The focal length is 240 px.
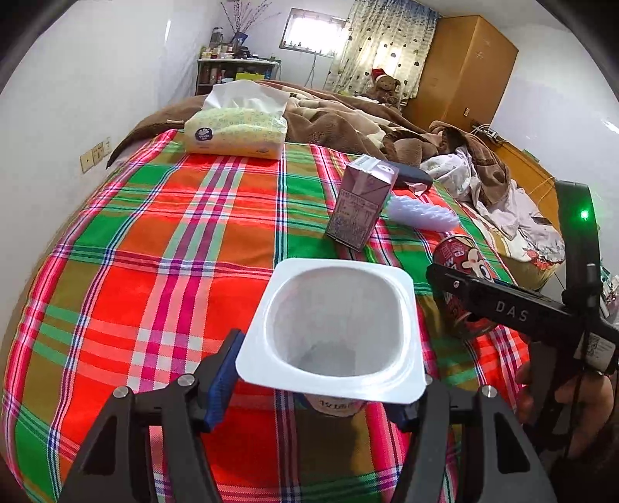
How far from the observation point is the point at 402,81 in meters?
1.77

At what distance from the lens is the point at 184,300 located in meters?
0.13

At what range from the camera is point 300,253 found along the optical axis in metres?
0.19

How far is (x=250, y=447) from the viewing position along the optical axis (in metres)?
0.09

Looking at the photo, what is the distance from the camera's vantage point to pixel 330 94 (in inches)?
47.28

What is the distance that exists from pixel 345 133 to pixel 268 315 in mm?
526

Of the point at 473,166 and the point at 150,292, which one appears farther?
the point at 473,166

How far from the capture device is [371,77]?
180.6cm

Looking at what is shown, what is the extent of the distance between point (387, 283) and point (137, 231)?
0.19 meters

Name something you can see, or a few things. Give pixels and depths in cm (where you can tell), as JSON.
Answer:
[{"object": "tissue pack", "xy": [238, 131], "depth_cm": 25.5}, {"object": "empty white yogurt cup", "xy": [335, 329], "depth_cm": 10.5}, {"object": "plaid cloth", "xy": [154, 252], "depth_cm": 15.0}, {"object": "white wall", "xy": [77, 115]}, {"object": "white foam strip", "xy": [421, 215], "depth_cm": 23.1}, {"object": "purple drink carton", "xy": [361, 201], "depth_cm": 17.5}]

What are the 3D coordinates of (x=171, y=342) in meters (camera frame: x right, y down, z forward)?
(-0.076, 0.040, 0.115)

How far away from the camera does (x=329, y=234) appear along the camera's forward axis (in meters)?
0.21

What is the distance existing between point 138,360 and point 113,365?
1.8 cm

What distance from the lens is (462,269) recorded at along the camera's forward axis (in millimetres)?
167

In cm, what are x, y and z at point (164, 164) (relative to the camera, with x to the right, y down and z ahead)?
(-18.0, -13.5, 23.8)

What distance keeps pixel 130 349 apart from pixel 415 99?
9.356ft

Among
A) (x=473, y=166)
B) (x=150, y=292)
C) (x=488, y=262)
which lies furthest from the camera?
(x=473, y=166)

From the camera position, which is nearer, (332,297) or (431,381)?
(431,381)
